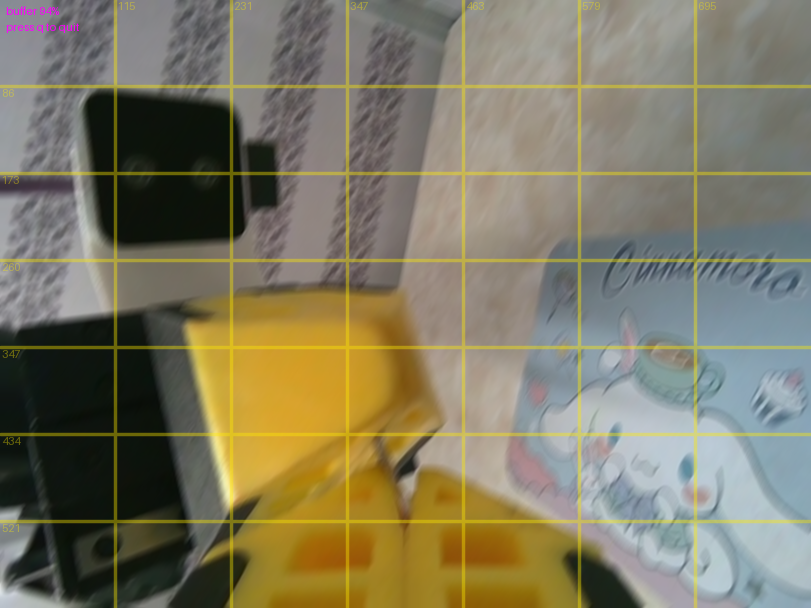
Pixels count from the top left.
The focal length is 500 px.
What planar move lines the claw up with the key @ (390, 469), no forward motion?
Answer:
Left 0.3 cm, up 0.8 cm
